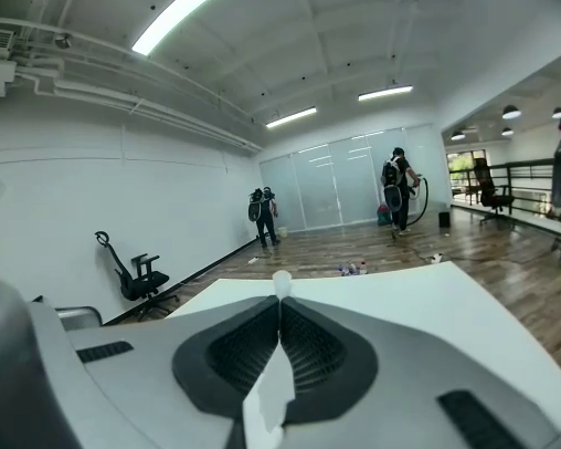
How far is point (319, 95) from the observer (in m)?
3.55

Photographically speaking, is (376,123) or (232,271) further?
(376,123)

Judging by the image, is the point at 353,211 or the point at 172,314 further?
the point at 353,211

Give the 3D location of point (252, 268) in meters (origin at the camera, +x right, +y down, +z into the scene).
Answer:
(-0.465, 0.726, 2.703)

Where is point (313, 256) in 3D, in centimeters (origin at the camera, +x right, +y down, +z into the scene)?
(54.0, 52.5, 271.9)

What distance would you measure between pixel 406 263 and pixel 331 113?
417.1 cm

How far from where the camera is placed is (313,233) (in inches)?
165.01

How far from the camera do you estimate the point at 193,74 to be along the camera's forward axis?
217.1 cm

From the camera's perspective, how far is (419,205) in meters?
3.52

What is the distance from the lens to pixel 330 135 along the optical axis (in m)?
4.07

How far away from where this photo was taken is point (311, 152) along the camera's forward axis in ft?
14.25

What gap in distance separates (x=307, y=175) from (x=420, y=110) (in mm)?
3619

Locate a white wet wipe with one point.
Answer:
(281,283)

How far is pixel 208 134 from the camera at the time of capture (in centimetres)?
294.8

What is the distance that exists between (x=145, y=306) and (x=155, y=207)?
1429 mm

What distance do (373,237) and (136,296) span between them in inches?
144.46

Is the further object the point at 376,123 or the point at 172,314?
the point at 376,123

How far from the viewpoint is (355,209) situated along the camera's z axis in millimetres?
4171
